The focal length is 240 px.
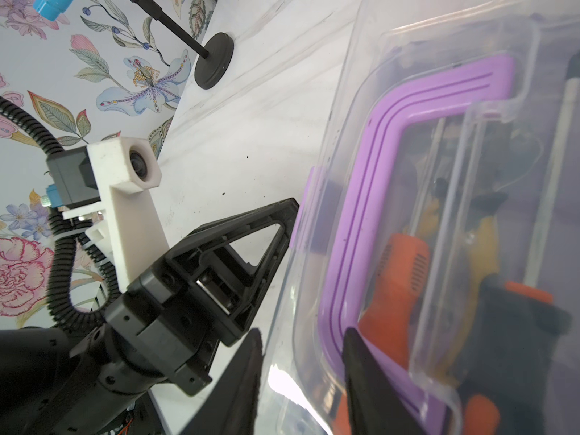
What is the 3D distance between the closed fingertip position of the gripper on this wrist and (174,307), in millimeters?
81

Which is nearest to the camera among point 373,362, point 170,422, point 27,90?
point 373,362

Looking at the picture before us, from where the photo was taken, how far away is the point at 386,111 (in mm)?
106

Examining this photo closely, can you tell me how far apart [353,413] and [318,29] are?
0.397m

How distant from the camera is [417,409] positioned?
85 millimetres

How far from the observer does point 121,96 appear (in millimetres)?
557

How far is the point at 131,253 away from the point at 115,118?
0.557 metres

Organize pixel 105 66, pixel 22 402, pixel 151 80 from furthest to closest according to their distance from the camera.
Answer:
1. pixel 151 80
2. pixel 105 66
3. pixel 22 402

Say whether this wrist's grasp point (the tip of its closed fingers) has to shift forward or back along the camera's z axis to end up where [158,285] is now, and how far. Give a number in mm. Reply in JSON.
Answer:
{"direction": "forward", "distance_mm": 38}

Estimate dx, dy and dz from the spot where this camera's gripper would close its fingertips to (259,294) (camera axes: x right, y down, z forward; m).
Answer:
(-0.023, 0.001, 0.067)

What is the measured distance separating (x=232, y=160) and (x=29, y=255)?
501 millimetres

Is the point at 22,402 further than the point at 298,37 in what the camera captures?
No

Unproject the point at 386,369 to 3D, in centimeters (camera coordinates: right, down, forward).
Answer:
(3.5, 5.2, 8.9)

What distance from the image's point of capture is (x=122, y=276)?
149 millimetres

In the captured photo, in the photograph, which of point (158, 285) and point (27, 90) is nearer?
point (158, 285)

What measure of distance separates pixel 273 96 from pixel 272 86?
20mm

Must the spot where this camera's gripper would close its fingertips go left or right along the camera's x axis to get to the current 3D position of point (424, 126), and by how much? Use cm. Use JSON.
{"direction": "right", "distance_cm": 5.3}

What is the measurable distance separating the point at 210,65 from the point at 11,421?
522mm

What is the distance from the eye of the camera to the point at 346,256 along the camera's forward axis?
0.106 meters

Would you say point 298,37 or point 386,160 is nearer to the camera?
point 386,160

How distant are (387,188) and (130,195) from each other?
0.506 ft

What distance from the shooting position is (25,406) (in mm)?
133

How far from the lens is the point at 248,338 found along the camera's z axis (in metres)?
0.088

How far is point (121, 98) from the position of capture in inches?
21.97

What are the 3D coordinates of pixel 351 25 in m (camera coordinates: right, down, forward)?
(0.078, -0.228, 0.295)

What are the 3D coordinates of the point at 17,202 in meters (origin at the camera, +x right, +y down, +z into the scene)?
(-0.532, -0.029, 0.501)

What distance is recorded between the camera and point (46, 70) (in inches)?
18.51
